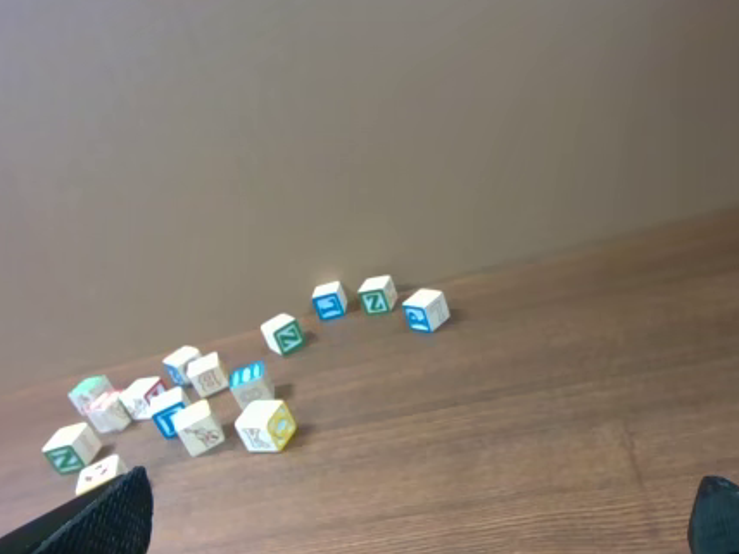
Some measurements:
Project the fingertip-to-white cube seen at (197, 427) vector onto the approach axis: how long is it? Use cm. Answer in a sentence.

The approach depth from the fingertips to the white cube seen at (197, 427) is about 30.1 cm.

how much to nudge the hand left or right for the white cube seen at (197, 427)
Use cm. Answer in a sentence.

I need to move sideways to line up with the white cube seen at (197, 427), and the move is 18.6 cm left.

